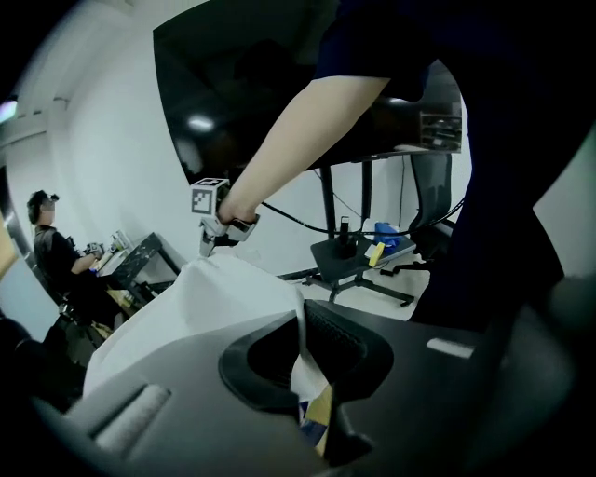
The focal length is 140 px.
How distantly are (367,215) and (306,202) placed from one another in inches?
15.66

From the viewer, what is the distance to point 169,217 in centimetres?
83.9

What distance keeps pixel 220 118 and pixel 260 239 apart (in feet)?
2.710

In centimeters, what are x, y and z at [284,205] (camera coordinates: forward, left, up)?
(90.6, 9.9, 19.0)

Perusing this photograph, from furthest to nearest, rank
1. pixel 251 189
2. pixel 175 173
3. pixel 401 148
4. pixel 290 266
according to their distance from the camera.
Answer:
pixel 290 266 > pixel 175 173 > pixel 401 148 > pixel 251 189

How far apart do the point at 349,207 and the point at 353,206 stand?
0.029m

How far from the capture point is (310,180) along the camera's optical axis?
0.837 metres

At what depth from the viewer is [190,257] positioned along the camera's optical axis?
3.457 ft

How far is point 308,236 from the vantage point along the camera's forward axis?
1.058 meters

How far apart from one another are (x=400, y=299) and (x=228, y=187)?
118.3cm

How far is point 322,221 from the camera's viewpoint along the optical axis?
39.39 inches

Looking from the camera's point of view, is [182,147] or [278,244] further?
[278,244]

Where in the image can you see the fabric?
(196,308)

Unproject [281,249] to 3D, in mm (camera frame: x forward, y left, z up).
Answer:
(1096, 141, -118)

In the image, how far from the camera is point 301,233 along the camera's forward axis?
3.401 ft

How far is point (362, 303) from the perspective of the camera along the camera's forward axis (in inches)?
37.71

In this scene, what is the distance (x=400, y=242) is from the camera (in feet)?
1.865

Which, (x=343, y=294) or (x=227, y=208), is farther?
(x=343, y=294)
